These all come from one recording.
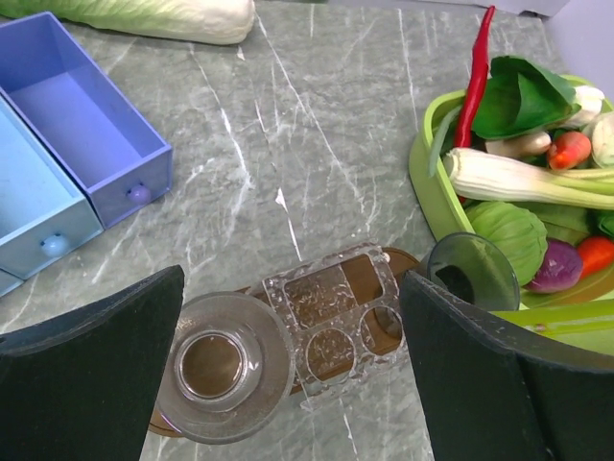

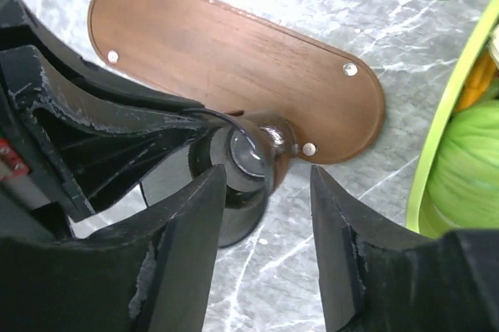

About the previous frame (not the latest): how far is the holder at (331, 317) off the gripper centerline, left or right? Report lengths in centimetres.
Close to 2.4 cm right.
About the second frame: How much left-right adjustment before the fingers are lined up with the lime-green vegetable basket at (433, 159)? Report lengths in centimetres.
Close to 11.5 cm right.
